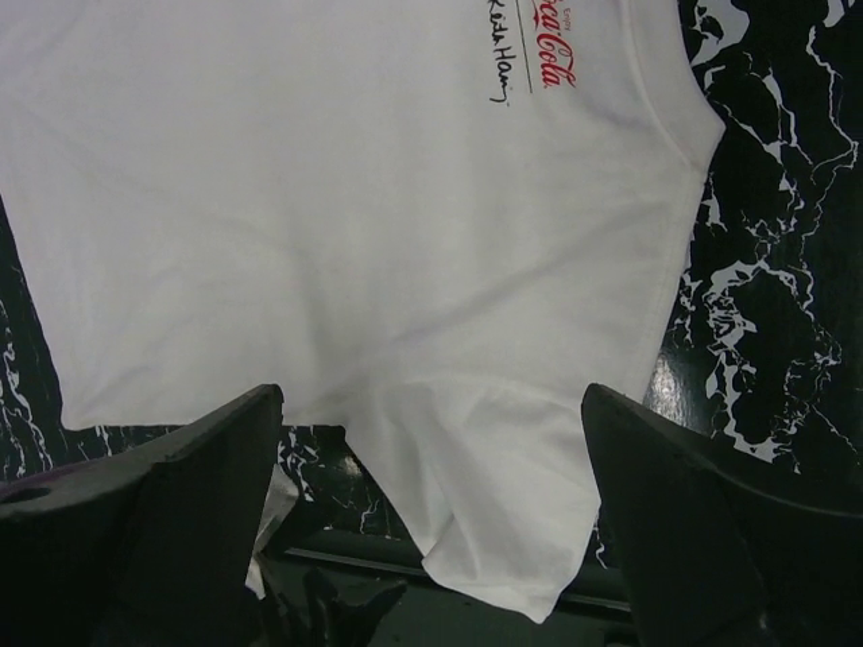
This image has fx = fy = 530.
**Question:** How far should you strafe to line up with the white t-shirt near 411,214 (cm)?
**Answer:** Close to 1.5 centimeters to the left.

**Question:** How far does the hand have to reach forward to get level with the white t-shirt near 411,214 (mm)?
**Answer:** Around 222 millimeters to go.

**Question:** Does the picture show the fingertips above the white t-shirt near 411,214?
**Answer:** No.

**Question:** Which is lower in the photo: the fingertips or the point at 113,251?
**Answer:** In the photo, the fingertips appear lower than the point at 113,251.

